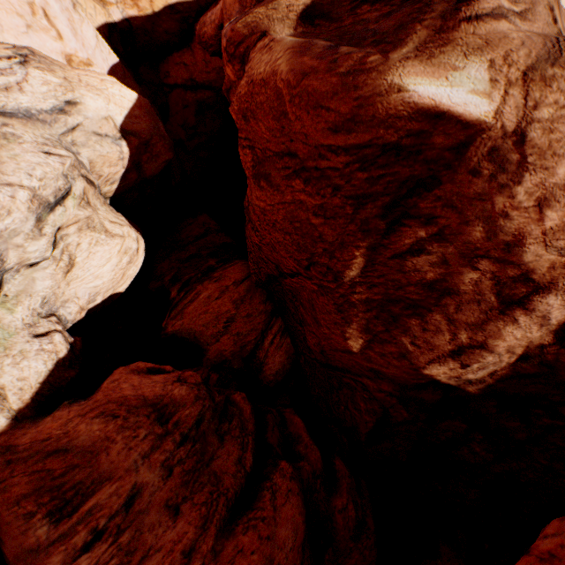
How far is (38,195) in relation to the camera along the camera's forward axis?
20.9 ft

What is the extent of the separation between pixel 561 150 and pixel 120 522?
31.5ft

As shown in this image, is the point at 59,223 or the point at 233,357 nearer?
the point at 59,223

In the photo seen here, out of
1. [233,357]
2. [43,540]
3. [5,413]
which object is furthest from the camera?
[233,357]

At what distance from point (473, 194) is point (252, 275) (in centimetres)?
873

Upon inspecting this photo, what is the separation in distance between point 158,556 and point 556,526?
719 cm

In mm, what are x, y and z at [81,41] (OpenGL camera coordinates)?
(-7704, 9261, -10836)

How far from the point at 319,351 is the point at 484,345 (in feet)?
15.0

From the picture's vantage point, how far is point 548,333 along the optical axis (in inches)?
238

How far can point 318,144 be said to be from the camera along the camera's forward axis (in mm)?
6348

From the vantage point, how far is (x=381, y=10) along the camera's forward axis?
22.1ft

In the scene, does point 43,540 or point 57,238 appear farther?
point 57,238

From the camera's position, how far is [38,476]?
460 centimetres

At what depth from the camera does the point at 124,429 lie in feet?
18.0

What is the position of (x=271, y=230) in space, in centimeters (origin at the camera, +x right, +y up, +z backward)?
(-33, 152, -834)

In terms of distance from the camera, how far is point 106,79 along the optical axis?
876cm

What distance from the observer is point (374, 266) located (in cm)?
668

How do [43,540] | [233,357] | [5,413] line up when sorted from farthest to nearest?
1. [233,357]
2. [5,413]
3. [43,540]

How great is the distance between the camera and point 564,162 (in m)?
4.71

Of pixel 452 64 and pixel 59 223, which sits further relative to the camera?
pixel 59 223

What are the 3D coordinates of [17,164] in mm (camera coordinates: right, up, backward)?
(-5752, 2555, -6125)

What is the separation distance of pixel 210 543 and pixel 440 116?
342 inches

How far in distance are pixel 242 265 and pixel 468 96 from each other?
10.5 m
